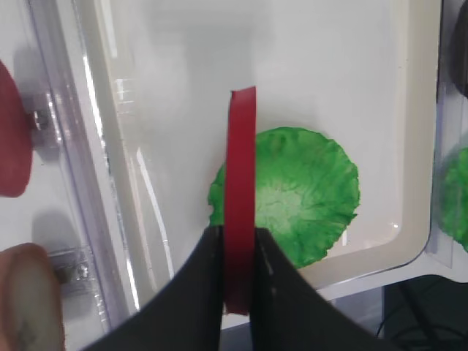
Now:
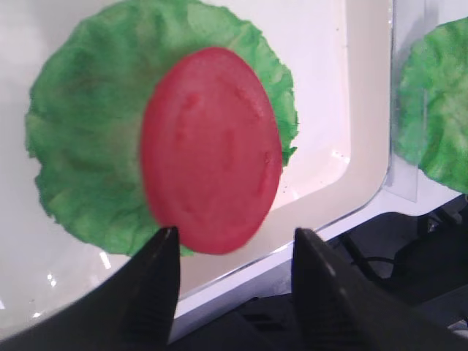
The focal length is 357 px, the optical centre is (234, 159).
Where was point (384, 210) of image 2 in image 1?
[429, 272]
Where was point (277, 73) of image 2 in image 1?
[348, 168]
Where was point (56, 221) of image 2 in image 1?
hidden
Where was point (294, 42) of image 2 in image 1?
[363, 147]
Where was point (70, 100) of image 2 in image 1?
hidden
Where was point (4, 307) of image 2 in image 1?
hidden
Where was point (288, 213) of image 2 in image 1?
[349, 258]
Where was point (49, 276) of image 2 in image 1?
hidden
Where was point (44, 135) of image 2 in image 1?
[219, 192]
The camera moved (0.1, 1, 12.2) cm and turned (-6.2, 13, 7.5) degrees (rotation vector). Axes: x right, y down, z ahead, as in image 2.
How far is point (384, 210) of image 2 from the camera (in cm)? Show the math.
Same point in image 1: (429, 272)
Lens distortion: small
With the camera's turn undone = (429, 272) rotated by (6.2, -13, -7.5) degrees = (340, 204)
Disparity in x = 340 - 384 = -44 px
Pixels from centre = 340 - 234 = 106 px
Depth = (focal length * move right - pixels from centre * move ahead) / disparity = (357 * 0.1 - 106 * 12.2) / (-44) = (35.7 - 1293.2) / (-44) = -1257.5 / (-44) = 28.6 cm
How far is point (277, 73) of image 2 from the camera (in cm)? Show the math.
Same point in image 1: (348, 168)
Lens distortion: small
With the camera's turn undone = (348, 168) rotated by (6.2, -13, -7.5) degrees = (262, 120)
Disparity in y = 120 - 73 = 47 px
Pixels from centre = 120 - 159 = -39 px
Depth = (focal length * move down - pixels from centre * move ahead) / disparity = (357 * 1 - (-39) * 12.2) / 47 = (357 - (-475.8)) / 47 = 832.8 / 47 = 17.7 cm
